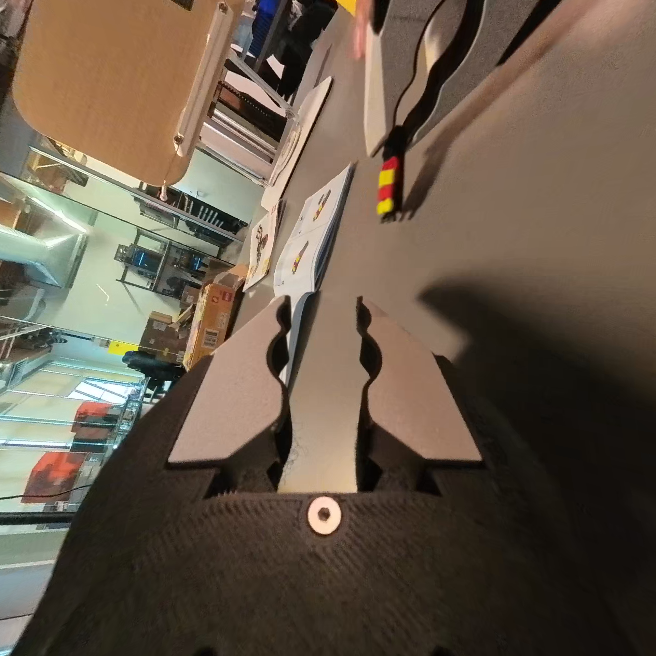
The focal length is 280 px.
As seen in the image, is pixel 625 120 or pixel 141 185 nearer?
pixel 625 120

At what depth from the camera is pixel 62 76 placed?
39.2cm

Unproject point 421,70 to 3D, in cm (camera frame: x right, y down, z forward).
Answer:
(7.7, -21.2, 22.7)

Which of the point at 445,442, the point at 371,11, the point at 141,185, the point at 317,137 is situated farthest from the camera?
the point at 141,185

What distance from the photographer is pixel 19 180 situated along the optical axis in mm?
2519

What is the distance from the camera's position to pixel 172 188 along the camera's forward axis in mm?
4291

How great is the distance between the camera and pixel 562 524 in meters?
0.053

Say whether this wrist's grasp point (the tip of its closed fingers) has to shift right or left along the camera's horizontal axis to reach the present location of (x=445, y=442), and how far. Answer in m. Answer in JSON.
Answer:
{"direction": "right", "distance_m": 0.028}

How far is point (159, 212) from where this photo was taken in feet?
15.253

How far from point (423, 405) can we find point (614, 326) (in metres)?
0.066

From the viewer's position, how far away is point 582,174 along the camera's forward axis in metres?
0.105

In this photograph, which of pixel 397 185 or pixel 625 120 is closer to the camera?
pixel 625 120

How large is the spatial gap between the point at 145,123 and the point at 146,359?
387.7cm

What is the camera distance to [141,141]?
425 millimetres

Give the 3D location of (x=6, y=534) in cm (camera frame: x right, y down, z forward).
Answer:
(-269.1, 173.1, 230.3)

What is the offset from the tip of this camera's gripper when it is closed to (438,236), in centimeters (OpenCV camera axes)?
(6.2, -3.6, 0.3)

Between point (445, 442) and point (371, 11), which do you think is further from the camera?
point (371, 11)

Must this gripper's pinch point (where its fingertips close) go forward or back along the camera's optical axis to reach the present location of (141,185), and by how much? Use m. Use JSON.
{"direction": "forward", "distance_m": 3.983}

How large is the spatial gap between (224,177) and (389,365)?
4722mm

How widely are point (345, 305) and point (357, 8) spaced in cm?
38.9

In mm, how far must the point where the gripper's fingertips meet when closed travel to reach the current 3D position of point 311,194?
258

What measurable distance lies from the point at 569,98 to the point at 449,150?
60 mm

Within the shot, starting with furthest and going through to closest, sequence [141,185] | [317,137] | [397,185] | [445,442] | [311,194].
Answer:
[141,185]
[317,137]
[311,194]
[397,185]
[445,442]

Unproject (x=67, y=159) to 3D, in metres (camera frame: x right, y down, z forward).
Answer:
(-2.817, -1.821, 2.972)

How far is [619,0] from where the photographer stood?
0.112m

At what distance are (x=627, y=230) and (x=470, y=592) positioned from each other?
0.375 ft

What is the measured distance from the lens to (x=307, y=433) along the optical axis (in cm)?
20.4
